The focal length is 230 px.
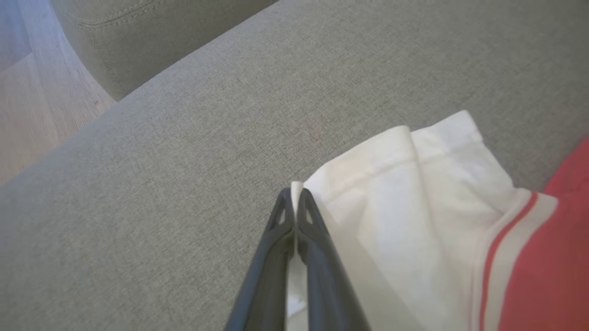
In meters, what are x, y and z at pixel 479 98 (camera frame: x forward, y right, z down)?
(0.123, 0.104, -0.043)

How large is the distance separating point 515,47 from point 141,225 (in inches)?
9.58

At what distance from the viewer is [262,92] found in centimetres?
13.6

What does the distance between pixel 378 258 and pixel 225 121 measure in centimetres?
11.1

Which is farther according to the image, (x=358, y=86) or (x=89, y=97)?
(x=89, y=97)

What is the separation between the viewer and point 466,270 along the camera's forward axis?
9.9 cm

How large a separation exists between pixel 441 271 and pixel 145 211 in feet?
0.496

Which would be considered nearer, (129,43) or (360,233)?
(360,233)

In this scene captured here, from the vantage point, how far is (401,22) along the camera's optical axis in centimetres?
14.3

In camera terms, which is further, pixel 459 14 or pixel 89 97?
pixel 89 97

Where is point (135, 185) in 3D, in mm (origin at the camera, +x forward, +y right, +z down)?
(127, -91, 6)

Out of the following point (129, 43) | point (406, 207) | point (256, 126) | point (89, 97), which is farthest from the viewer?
point (89, 97)

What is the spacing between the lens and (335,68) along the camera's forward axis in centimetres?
13.6

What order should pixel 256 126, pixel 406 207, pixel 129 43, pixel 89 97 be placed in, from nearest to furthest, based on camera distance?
pixel 406 207 < pixel 256 126 < pixel 129 43 < pixel 89 97

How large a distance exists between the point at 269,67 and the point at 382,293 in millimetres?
141

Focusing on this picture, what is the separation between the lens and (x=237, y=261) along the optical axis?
0.110m

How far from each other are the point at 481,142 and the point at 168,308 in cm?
18.0

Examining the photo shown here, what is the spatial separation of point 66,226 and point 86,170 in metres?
0.034

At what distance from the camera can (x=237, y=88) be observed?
5.49 inches

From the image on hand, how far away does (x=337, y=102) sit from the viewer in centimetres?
12.9

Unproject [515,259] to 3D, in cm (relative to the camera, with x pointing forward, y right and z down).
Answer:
(9.7, 10.0, 3.9)

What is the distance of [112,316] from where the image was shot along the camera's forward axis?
109 mm

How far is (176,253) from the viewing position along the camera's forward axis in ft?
0.374
